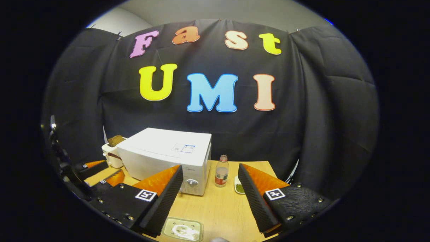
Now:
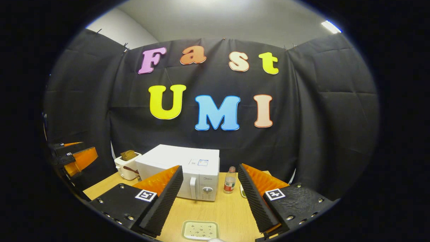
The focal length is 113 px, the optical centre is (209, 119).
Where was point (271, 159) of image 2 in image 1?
[272, 148]
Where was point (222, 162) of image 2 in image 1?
[215, 149]
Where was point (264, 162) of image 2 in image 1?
[264, 151]
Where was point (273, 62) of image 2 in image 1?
[275, 43]
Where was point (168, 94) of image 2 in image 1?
[158, 74]
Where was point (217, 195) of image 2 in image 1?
[207, 188]
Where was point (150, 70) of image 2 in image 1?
[141, 52]
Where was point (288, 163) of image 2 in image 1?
[291, 155]
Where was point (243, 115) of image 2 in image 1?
[241, 96]
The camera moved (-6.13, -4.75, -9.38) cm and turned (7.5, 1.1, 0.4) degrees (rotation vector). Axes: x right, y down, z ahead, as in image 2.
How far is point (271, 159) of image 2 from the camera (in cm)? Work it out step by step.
In image 1: (272, 148)
Lens distortion: too large to triangulate
Depth ≈ 84.8 cm
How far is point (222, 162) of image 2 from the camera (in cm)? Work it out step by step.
In image 1: (215, 149)
Lens distortion: too large to triangulate
Depth ≈ 87.3 cm
